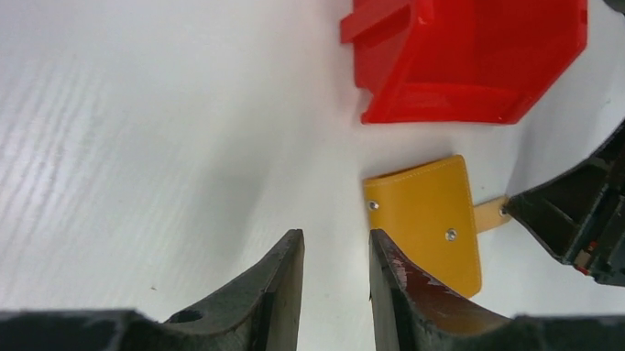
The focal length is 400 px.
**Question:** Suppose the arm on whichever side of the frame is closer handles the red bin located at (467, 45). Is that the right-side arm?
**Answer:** Yes.

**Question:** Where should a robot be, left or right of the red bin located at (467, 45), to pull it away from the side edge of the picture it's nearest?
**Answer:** Left.

